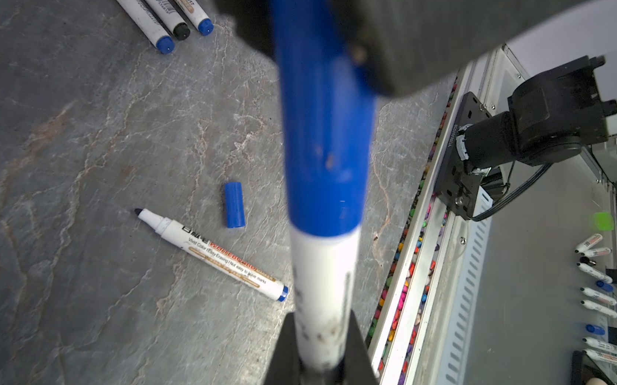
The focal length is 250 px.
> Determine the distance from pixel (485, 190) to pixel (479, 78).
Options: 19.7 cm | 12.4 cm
19.7 cm
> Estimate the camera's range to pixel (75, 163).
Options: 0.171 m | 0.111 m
0.171 m
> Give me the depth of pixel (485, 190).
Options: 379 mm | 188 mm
379 mm
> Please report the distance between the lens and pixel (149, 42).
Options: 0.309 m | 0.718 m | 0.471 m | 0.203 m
0.203 m
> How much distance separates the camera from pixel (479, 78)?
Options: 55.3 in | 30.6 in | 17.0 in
17.0 in
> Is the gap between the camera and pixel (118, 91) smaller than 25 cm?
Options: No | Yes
Yes
